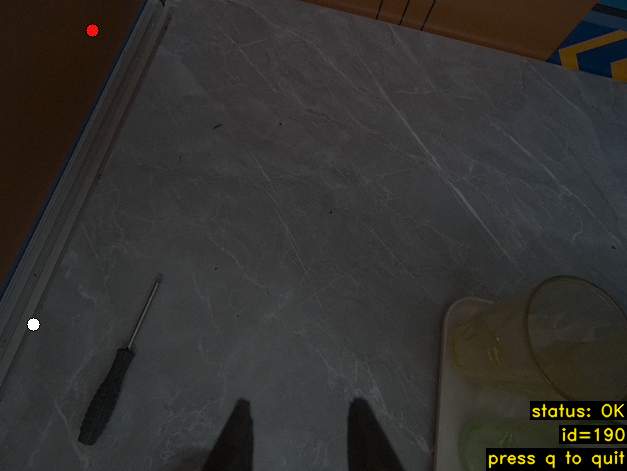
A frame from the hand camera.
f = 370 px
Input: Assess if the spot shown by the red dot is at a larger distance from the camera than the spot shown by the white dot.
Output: Yes
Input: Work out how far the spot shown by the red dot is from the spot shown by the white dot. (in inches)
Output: 13
